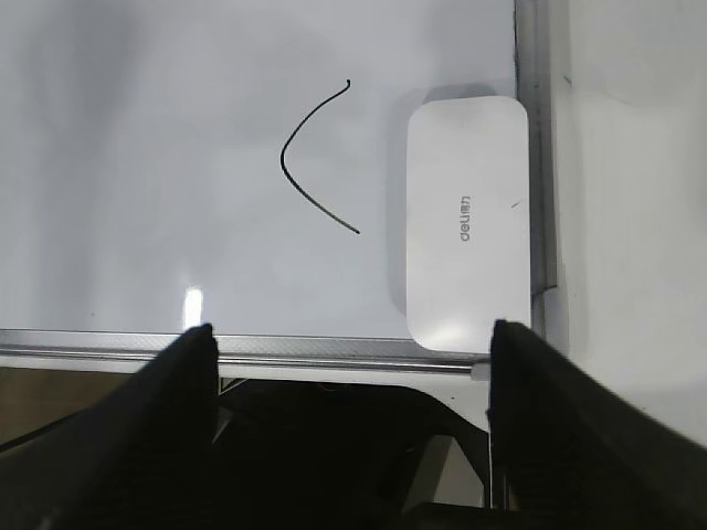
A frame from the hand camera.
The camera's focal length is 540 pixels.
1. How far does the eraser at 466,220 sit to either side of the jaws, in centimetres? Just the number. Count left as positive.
-6.0
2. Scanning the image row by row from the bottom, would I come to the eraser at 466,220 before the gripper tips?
no
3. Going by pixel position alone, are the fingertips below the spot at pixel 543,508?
no
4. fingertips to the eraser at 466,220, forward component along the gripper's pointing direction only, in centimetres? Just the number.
14.7
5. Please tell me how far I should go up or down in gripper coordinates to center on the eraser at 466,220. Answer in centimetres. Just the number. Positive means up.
-2.6
